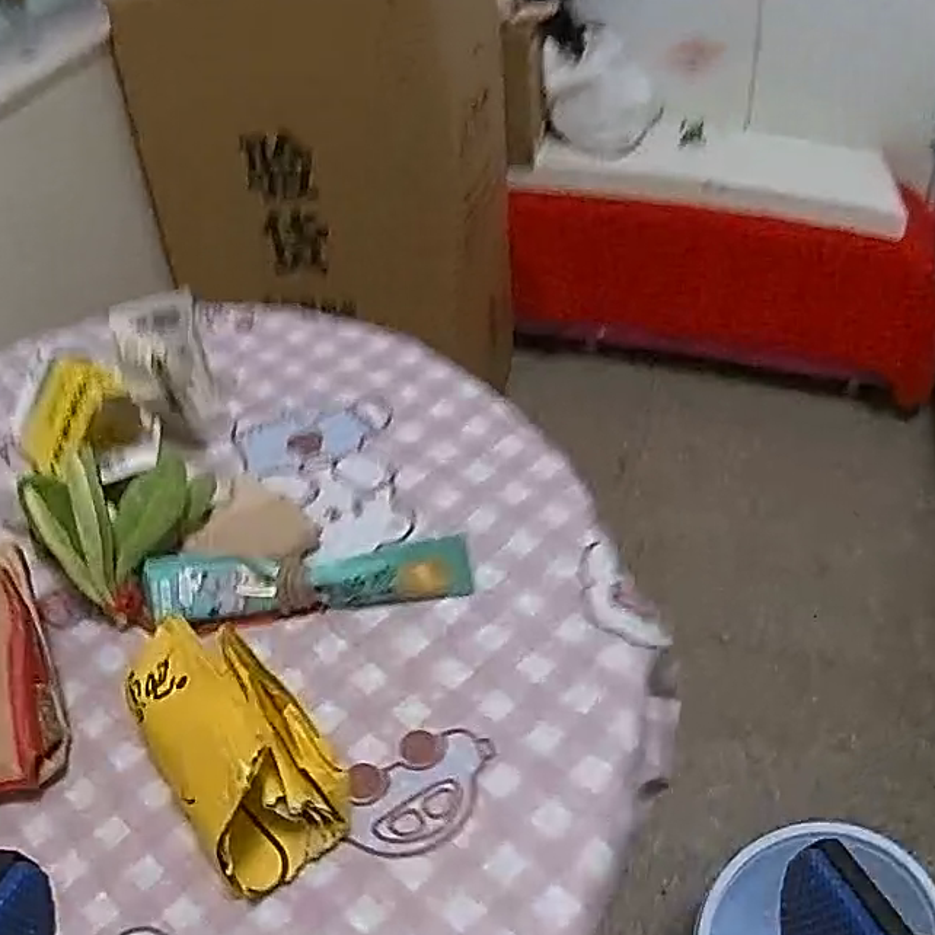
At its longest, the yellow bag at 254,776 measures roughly 10.3 cm.
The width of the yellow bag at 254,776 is 5.6 cm.
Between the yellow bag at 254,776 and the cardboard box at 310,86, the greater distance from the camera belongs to the cardboard box.
